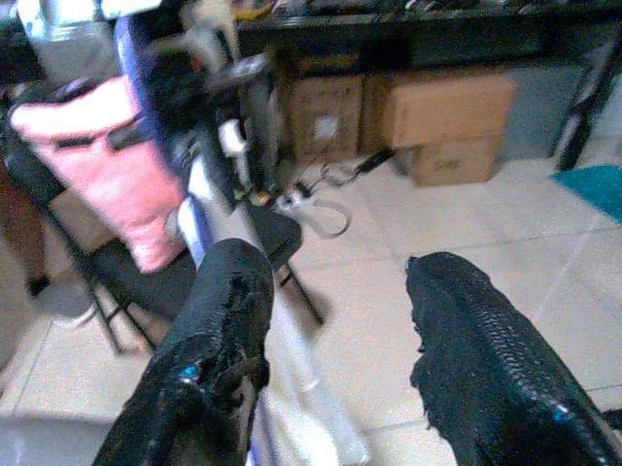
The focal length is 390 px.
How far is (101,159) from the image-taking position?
703 millimetres

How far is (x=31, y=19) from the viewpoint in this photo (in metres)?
0.269

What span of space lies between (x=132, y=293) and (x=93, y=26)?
2.135 ft

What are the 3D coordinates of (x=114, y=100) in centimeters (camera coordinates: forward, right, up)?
(71.3, -37.1, 23.9)

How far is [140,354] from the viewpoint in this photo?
1.109 metres

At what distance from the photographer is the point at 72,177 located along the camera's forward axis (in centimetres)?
70.4

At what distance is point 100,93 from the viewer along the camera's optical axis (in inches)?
27.95

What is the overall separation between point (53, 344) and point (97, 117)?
81.5 cm

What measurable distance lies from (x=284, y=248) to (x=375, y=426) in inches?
18.48

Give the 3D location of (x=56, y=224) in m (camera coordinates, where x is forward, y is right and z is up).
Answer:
(0.748, -0.503, 0.008)

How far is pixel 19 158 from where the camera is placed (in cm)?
70.0

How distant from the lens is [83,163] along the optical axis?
695 mm

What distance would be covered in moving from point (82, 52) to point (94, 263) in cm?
64.7

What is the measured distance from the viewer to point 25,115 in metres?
0.669

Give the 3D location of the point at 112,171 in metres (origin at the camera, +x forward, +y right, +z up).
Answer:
(0.715, -0.375, 0.107)

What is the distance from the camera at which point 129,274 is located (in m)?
0.832
